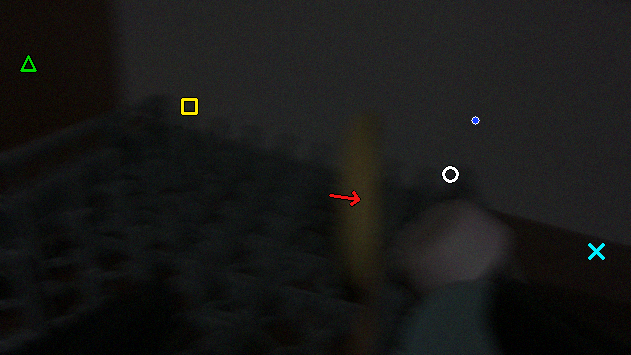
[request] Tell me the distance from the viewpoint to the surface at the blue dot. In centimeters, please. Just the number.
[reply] 55.8
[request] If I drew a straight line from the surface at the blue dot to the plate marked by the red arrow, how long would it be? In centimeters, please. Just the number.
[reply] 38.3
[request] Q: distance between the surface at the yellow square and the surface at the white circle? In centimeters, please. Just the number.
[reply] 50.5
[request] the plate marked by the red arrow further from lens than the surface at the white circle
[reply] no
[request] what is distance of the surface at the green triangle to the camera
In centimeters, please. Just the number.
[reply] 51.6
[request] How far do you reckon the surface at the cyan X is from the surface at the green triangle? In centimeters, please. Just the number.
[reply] 93.0
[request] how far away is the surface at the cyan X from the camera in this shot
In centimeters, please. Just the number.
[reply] 55.0
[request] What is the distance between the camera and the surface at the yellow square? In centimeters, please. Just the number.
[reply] 67.5
